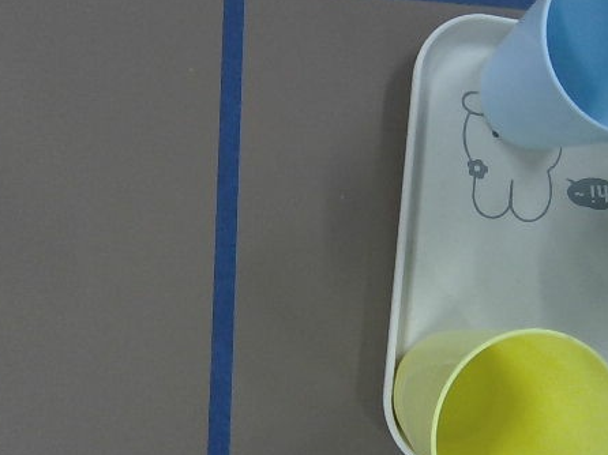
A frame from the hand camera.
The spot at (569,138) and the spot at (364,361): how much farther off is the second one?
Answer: Around 0.04 m.
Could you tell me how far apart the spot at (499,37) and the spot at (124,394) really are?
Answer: Around 0.25 m.
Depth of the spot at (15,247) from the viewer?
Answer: Around 0.28 m.
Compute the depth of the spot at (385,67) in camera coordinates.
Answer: Around 0.31 m.
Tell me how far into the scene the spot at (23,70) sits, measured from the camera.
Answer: Around 0.29 m.
